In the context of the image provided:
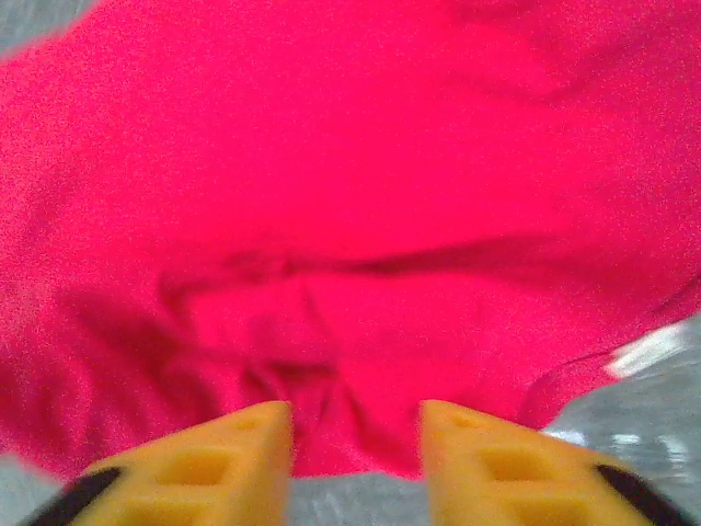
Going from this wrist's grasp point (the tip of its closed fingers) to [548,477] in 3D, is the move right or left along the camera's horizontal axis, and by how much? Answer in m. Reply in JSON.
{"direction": "right", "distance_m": 0.031}

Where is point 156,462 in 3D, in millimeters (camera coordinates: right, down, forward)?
(-31, 32, 66)

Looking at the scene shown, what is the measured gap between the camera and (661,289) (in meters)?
0.184

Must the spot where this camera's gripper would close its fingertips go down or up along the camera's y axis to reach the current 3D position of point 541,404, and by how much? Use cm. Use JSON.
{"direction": "down", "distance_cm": 3.6}

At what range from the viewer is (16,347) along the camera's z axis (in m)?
0.344

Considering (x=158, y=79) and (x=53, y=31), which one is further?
(x=53, y=31)

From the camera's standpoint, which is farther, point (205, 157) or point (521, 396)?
point (205, 157)

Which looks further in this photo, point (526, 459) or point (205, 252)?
point (205, 252)

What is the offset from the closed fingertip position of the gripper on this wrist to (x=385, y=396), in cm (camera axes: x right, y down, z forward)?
(1.6, 3.9, 13.9)

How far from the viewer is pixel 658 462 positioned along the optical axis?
0.198 meters

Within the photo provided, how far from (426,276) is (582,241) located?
0.237ft

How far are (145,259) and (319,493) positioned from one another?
188mm

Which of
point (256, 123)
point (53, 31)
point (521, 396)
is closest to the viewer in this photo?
point (521, 396)

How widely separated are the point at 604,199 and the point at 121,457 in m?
0.196

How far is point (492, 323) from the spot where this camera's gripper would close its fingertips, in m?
0.127

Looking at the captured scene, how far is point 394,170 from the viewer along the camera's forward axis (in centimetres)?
21.3

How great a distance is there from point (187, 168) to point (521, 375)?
8.65 inches

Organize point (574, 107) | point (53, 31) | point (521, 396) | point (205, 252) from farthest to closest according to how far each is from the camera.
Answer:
1. point (53, 31)
2. point (205, 252)
3. point (521, 396)
4. point (574, 107)

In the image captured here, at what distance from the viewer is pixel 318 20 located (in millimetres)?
217

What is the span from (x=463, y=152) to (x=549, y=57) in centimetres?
5.3

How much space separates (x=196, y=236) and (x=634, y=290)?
236 millimetres

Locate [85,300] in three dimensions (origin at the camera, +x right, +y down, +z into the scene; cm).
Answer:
(-19.2, 2.9, 30.2)

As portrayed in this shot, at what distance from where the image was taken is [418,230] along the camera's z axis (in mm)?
213

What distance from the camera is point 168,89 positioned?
10.09 inches

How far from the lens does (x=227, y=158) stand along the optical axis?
0.813 ft

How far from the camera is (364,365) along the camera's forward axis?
234 mm

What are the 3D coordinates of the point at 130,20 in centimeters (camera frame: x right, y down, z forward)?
(-14.0, -14.9, 26.4)
